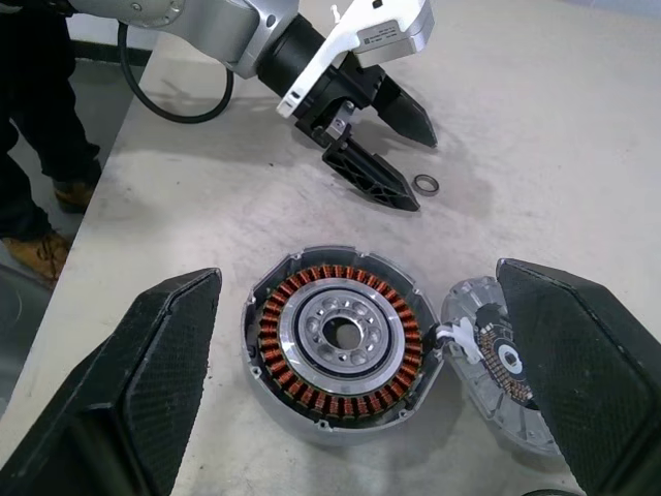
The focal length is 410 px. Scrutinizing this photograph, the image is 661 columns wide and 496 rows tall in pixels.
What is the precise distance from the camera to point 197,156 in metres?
0.281

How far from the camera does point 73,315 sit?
0.647 feet

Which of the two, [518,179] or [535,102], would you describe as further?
[535,102]

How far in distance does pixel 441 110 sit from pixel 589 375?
13.81 inches

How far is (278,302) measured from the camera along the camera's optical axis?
198mm

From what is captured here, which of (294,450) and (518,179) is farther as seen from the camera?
(518,179)

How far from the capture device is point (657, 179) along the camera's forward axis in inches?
14.51

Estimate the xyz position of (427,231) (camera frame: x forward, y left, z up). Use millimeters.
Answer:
(277, -69, 12)

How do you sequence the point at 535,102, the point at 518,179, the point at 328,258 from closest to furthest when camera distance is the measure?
the point at 328,258 < the point at 518,179 < the point at 535,102

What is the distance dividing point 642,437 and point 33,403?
0.207m

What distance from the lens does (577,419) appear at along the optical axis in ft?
0.233

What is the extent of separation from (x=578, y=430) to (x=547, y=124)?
1.318ft

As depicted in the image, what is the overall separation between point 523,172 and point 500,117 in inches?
3.08

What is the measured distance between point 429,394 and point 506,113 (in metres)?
0.309

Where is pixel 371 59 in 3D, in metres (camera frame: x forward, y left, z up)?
(0.244, -0.027, 0.115)

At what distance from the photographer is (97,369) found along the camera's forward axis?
61 millimetres

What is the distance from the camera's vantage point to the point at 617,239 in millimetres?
308

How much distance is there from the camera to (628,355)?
6.1 cm

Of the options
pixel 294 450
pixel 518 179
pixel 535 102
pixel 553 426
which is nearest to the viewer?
pixel 553 426

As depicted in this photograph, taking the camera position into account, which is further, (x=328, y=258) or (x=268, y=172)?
(x=268, y=172)

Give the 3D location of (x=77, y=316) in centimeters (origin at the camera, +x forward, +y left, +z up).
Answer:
(19.7, 12.1, -3.3)

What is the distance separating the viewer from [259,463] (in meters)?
0.172

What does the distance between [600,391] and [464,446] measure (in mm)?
146
